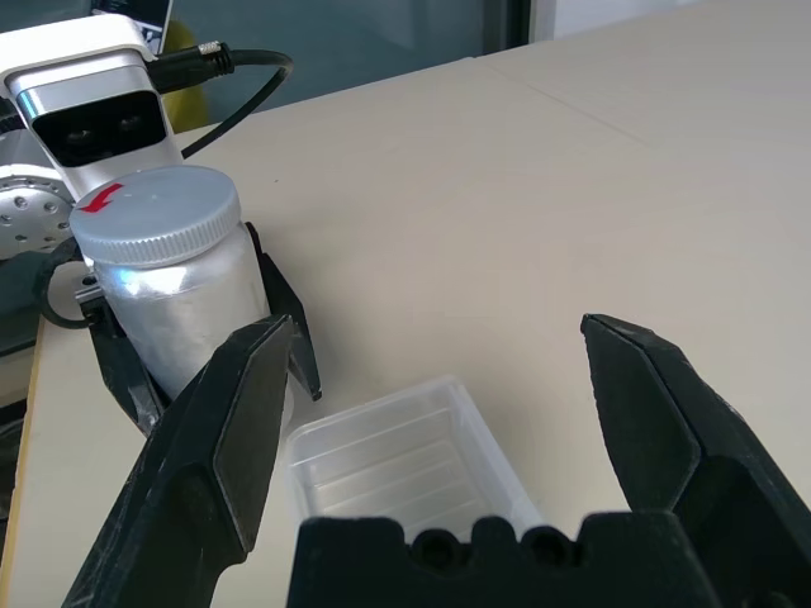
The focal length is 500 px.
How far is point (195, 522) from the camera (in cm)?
7.6
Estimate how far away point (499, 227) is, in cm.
44.5
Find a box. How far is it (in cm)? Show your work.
Pixel: (406, 462)
Endpoints: (295, 493), (502, 451)
Size in the image = sqrt((502 - 295)^2 + (493 - 451)^2) = 211 px
Physical size: about 11.7 cm
Depth = focal length * physical size / size in the image = 500 * 11.7 / 211 = 27.7 cm
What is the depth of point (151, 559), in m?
0.07
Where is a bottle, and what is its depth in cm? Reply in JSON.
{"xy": [179, 291], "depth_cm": 15.5}
